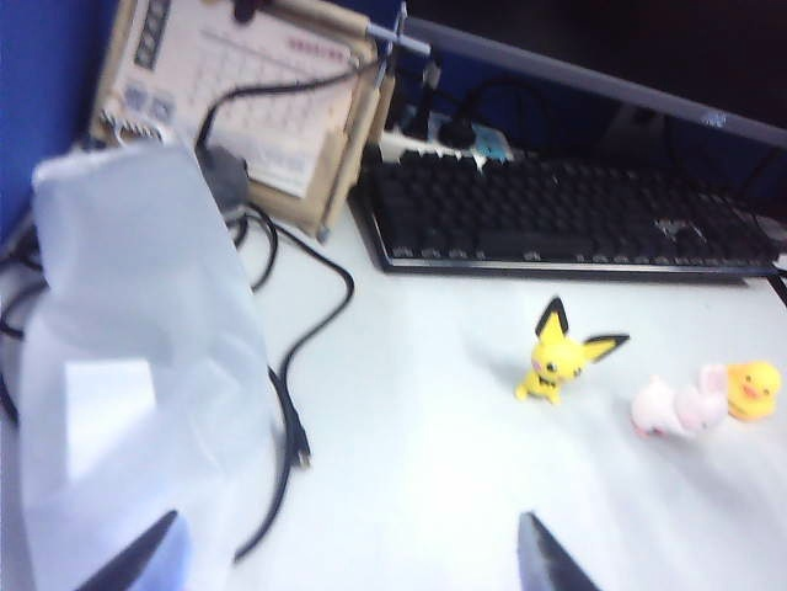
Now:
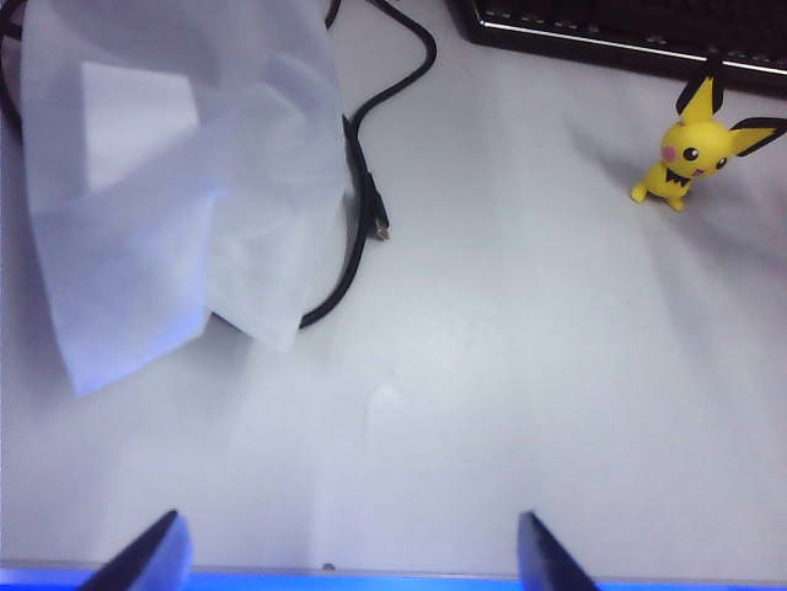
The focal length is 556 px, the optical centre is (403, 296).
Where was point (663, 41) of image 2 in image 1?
[538, 257]
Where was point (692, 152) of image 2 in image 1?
[552, 366]
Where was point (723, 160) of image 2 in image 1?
[578, 370]
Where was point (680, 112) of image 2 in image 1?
[539, 337]
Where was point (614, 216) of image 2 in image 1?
[501, 416]
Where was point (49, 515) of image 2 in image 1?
out of view
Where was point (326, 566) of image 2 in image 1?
out of view
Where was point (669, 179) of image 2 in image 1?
[542, 382]
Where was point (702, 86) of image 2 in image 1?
[551, 319]
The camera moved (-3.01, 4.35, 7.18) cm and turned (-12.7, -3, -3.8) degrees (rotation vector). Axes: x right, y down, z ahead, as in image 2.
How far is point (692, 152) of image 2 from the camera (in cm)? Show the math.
Same point in image 1: (552, 366)
Lens distortion: small
Corrected for the turn = (552, 366) rotated by (12.7, 3, 3.8) degrees = (582, 253)
Shift in x = 582 - 692 = -110 px
Pixels from centre = 582 - 403 = 179 px
Depth = (focal length · move right - pixels from centre · move ahead) / shift = (556 · (-3.01) - 179 · 7.18) / (-110) = (-1673.56 - 1285.22) / (-110) = -2958.78 / (-110) = 26.9 cm
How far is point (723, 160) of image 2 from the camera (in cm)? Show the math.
Same point in image 1: (578, 370)
Lens distortion: small
Corrected for the turn = (578, 370) rotated by (12.7, 3, 3.8) degrees = (608, 259)
Shift in x = 608 - 723 = -115 px
Pixels from centre = 608 - 403 = 205 px
Depth = (focal length · move right - pixels from centre · move ahead) / shift = (556 · (-3.01) - 205 · 7.18) / (-115) = (-1673.56 - 1471.9) / (-115) = -3145.46 / (-115) = 27.4 cm
